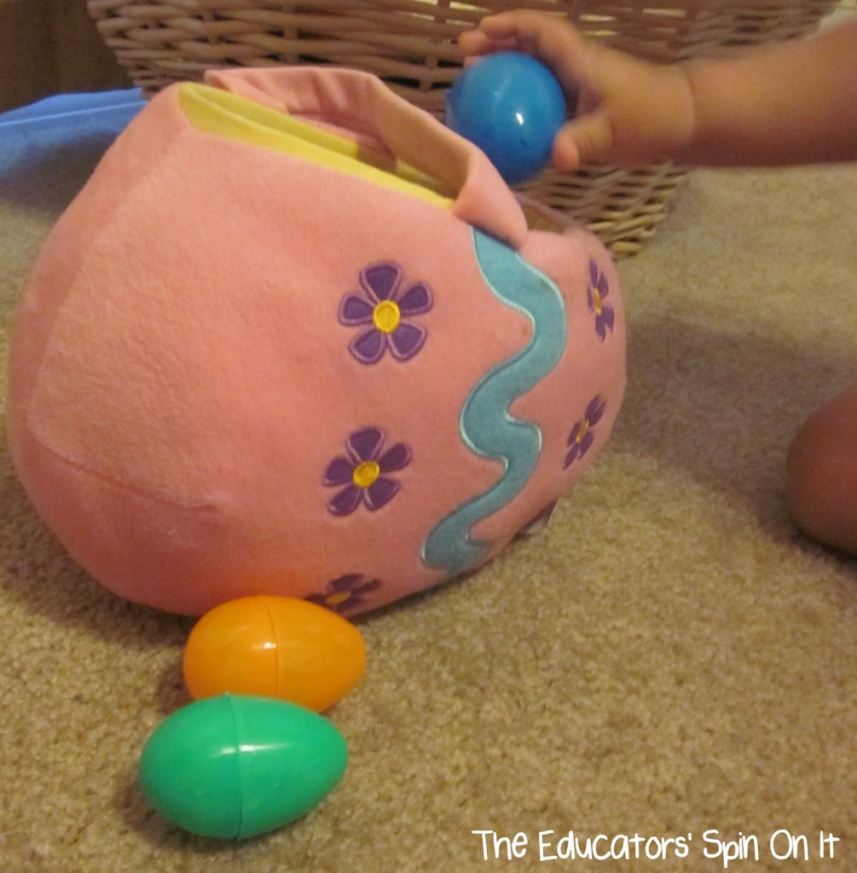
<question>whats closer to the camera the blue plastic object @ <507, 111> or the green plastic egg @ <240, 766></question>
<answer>green plastic egg</answer>
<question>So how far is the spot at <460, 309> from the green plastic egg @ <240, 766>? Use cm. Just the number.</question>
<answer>15.5</answer>
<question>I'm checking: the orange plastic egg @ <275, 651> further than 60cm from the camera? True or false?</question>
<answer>false</answer>
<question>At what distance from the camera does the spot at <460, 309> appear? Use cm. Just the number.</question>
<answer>45.3</answer>
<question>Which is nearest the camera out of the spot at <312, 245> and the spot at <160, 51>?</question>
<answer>spot at <312, 245></answer>
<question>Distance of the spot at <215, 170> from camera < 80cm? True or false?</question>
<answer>true</answer>
